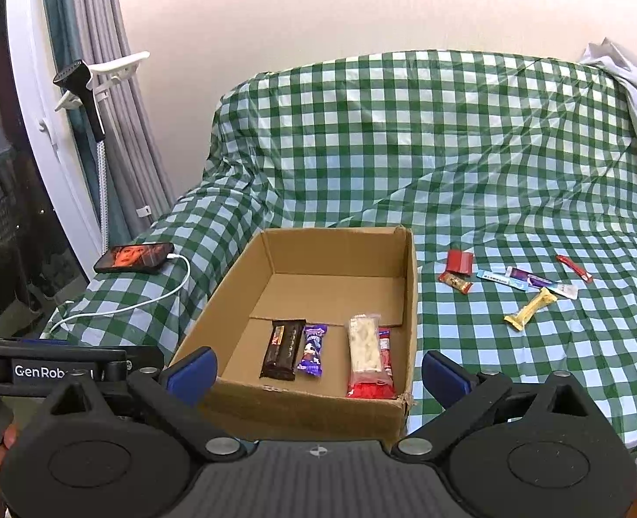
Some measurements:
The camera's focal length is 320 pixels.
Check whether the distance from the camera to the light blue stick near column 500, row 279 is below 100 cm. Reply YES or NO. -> YES
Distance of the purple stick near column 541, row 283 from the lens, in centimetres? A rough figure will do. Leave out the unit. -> 52
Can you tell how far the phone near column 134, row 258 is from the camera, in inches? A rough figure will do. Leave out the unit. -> 20
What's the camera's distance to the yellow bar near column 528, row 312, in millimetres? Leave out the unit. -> 451
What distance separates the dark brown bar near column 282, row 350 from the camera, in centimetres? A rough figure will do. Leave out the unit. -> 45
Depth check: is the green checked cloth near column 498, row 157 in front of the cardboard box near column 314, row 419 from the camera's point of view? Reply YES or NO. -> NO
